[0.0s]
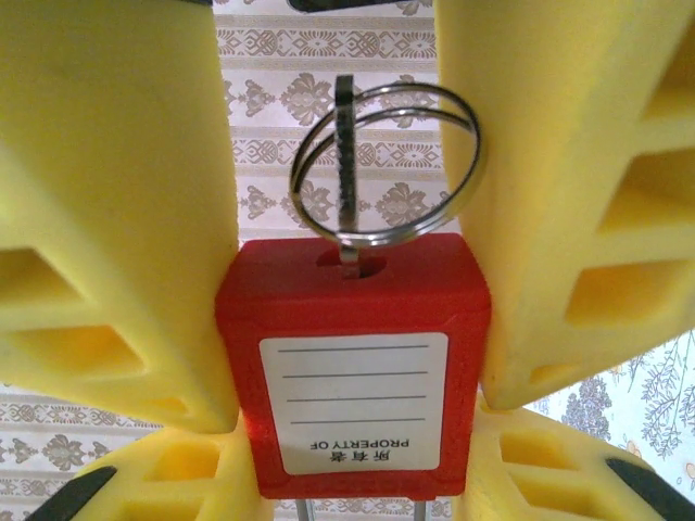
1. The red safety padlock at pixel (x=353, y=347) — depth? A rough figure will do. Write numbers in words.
Fifty-nine millimetres
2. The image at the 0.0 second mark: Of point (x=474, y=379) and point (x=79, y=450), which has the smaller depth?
Point (x=474, y=379)
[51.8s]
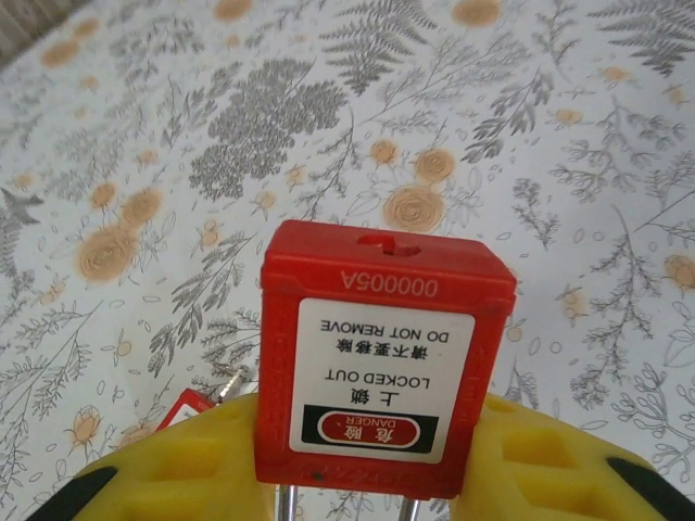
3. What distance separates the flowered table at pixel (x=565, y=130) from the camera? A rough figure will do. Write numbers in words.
Three hundred one millimetres
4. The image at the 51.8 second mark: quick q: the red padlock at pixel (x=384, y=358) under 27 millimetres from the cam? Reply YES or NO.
NO
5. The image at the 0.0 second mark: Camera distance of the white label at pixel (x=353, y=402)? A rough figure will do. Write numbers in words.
Sixty-four millimetres
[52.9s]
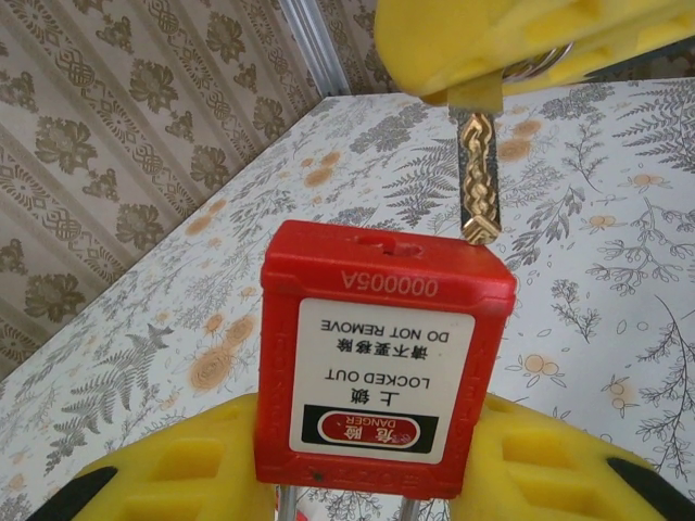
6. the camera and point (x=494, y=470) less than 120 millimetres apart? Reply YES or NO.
YES
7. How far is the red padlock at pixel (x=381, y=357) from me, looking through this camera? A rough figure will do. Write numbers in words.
Sixty-five millimetres
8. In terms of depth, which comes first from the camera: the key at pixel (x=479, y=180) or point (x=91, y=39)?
The key at pixel (x=479, y=180)
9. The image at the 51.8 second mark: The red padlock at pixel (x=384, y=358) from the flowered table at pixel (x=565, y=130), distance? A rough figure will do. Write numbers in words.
Three hundred millimetres
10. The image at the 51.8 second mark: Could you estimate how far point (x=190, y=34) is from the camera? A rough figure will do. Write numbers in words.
Four hundred thirteen millimetres
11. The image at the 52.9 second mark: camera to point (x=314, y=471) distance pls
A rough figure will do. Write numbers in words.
Seventy-four millimetres
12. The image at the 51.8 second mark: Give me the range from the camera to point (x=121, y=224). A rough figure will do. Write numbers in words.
Three hundred thirteen millimetres
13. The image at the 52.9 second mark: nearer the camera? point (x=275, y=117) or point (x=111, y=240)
Point (x=111, y=240)
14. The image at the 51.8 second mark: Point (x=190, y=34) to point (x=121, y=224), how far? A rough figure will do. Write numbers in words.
Two hundred twenty millimetres
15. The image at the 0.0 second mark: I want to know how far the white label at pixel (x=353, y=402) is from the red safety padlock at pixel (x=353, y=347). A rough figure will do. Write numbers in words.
Eleven millimetres
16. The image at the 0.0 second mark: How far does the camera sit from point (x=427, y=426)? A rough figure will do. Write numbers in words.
Sixty-seven millimetres
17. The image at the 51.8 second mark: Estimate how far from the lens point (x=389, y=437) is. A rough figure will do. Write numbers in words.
Seventy millimetres
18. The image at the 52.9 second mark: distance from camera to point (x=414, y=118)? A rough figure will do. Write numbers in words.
Five hundred seventy-two millimetres
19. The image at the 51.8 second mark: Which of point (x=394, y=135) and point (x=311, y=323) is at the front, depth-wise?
Point (x=311, y=323)
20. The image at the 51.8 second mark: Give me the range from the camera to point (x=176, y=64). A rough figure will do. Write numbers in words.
Three hundred ninety-four millimetres
